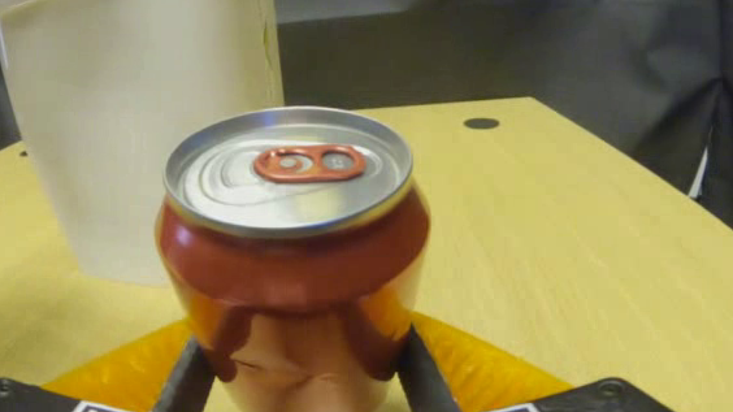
Does the spot at pixel 620,356 appear deeper in the image than the pop can @ 294,265?
A. Yes
B. No
A
Hey, which is nearer the camera, the spot at pixel 306,259 or the spot at pixel 532,38?
A. the spot at pixel 532,38
B. the spot at pixel 306,259
B
Give the depth of the spot at pixel 499,390 relative to the camera.
A. 9.7 cm
B. 6.7 cm
C. 14.1 cm
A
Looking at this photo, what's the depth of the spot at pixel 217,325?
A. 0.9 cm
B. 4.1 cm
C. 8.8 cm
D. 1.9 cm
C
Of the spot at pixel 413,337 and the spot at pixel 508,385, is the latter farther from the camera?
A. No
B. Yes
A
